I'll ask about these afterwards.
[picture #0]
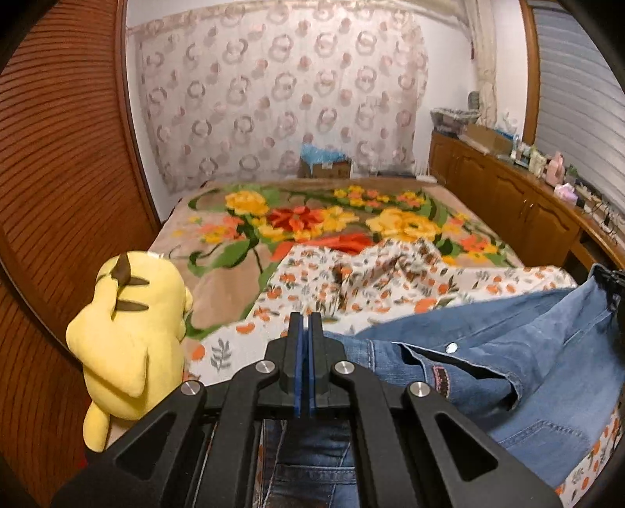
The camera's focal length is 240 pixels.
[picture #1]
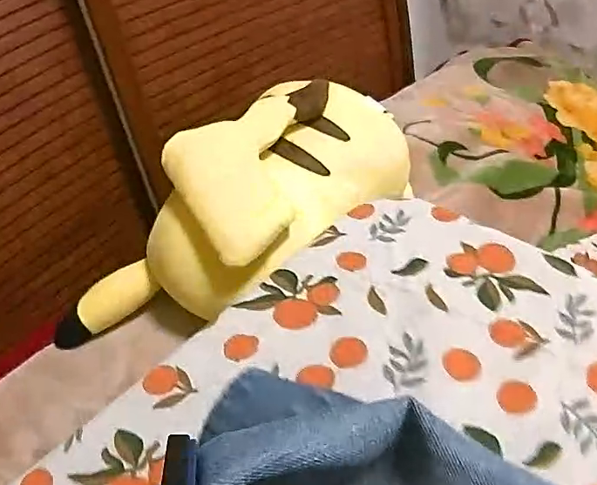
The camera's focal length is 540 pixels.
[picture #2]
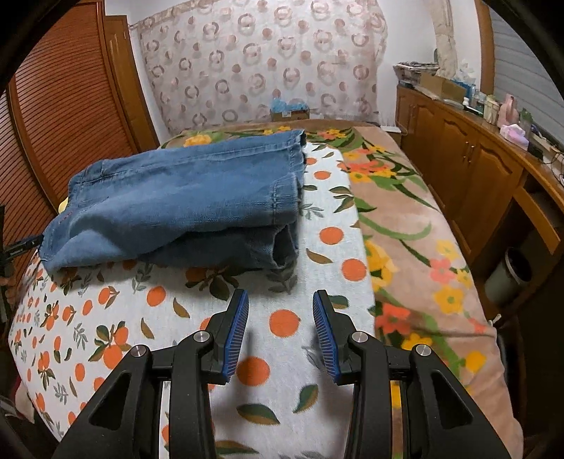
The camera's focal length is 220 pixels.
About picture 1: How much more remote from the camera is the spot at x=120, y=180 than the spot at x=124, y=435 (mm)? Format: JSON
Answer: {"value_mm": 541}
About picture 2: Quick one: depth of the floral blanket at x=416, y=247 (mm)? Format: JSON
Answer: {"value_mm": 495}
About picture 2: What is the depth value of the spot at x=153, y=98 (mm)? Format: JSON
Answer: {"value_mm": 1632}
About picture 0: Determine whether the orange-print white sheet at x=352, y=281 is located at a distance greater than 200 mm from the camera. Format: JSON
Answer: {"value": true}
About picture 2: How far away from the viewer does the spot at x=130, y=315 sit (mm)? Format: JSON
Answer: {"value_mm": 159}
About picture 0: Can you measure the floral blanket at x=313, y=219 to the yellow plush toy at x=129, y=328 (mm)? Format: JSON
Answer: {"value_mm": 748}
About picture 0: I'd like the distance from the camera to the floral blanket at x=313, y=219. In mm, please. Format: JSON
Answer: {"value_mm": 939}
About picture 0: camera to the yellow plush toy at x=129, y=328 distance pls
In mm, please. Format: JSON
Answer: {"value_mm": 346}
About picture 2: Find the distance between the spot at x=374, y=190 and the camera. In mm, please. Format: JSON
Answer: {"value_mm": 678}
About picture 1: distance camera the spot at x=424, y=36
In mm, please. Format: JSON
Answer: {"value_mm": 2130}
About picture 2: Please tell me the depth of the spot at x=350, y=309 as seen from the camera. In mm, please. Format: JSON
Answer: {"value_mm": 147}
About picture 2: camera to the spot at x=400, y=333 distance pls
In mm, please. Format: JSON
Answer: {"value_mm": 355}
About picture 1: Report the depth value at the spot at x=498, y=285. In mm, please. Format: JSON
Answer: {"value_mm": 294}
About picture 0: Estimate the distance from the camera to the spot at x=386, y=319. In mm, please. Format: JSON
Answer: {"value_mm": 240}
